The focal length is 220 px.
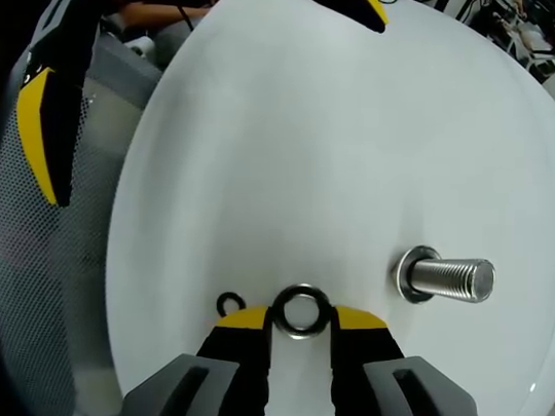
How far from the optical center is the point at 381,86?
148 mm

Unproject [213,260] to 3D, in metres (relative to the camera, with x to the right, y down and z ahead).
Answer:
(-0.040, 0.032, 0.130)

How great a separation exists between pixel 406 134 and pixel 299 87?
0.090m

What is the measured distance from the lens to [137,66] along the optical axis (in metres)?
0.150

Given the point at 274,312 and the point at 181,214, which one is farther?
the point at 181,214

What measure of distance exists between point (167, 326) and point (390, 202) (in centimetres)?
17.4

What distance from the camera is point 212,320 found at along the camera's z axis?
0.400 ft

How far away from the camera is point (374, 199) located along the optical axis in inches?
5.10

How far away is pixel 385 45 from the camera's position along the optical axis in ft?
0.529

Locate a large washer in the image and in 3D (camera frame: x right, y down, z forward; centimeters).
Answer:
[301, 308], at (1.4, 6.0, 11.9)

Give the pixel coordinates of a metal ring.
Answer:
[405,269]

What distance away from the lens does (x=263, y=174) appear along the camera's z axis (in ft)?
0.456

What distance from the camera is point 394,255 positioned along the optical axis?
121mm

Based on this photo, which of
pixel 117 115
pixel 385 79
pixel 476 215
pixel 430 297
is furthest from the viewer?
pixel 117 115

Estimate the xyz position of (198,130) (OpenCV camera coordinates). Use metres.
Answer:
(-0.060, -0.058, 0.151)

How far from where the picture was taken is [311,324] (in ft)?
0.382

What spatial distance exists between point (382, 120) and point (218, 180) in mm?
127

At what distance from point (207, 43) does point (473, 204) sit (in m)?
0.297

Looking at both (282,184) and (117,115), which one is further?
(117,115)
